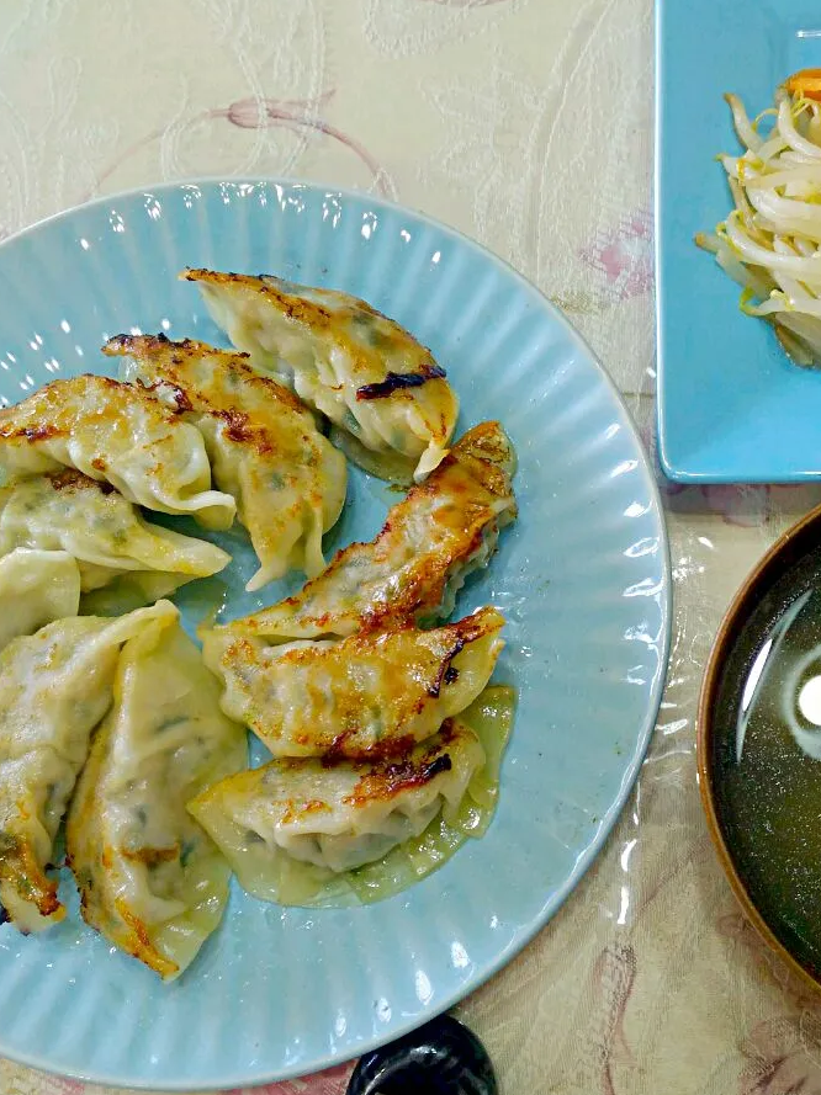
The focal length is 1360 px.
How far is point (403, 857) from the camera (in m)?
0.336
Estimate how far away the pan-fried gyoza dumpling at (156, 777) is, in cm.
34.0
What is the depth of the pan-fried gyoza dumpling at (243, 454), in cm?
36.0
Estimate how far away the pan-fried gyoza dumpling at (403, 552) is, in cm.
34.8
